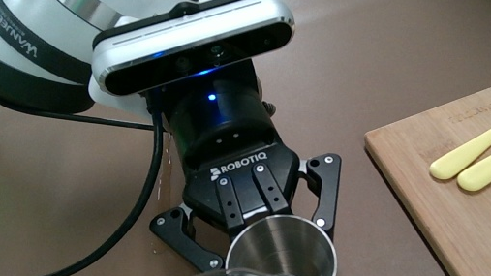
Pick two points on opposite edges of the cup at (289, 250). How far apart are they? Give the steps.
Actual size: about 4.9 cm
Endpoints: (238, 235), (336, 264)
Apparent size = sqrt((336 - 238)^2 + (264 - 235)^2) = 102 px
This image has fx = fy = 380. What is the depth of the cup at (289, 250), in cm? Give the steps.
Distance from the camera = focal length * actual size / apparent size = 380 * 4.9 / 102 = 18.3 cm
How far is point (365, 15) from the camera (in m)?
0.559
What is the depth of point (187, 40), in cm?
20.0
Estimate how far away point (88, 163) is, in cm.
47.9
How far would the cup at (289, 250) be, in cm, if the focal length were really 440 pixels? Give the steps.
Distance from the camera = focal length * actual size / apparent size = 440 * 4.9 / 102 = 21.1 cm
